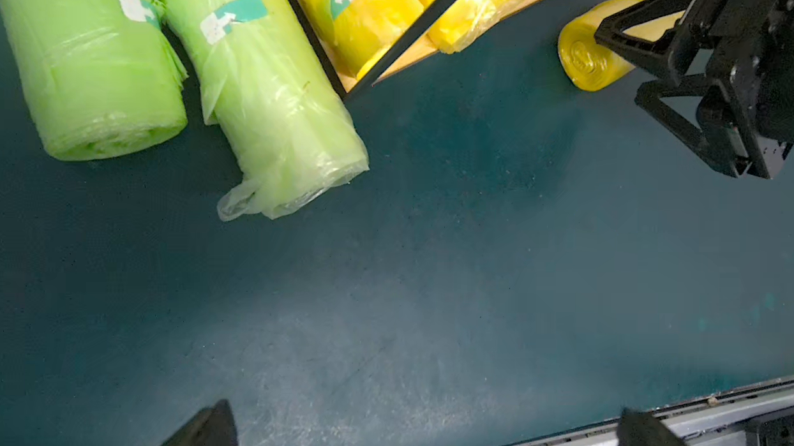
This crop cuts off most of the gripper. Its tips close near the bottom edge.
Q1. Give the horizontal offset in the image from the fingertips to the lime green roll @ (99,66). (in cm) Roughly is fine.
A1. 12 cm left

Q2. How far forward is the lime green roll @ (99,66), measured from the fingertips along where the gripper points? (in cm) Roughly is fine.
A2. 10 cm

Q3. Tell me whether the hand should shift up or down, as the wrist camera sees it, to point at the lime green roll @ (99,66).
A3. up

